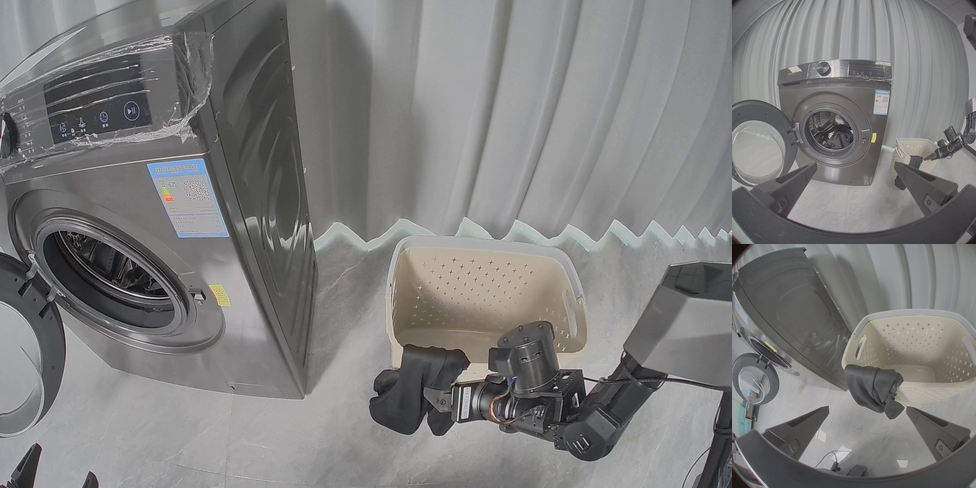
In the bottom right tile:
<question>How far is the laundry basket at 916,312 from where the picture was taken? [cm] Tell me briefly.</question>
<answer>The camera is separated from the laundry basket at 916,312 by 21.5 centimetres.</answer>
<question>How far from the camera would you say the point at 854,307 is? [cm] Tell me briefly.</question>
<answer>The distance from the camera to the point at 854,307 is 57.5 centimetres.</answer>
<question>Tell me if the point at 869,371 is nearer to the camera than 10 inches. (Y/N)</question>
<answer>Y</answer>
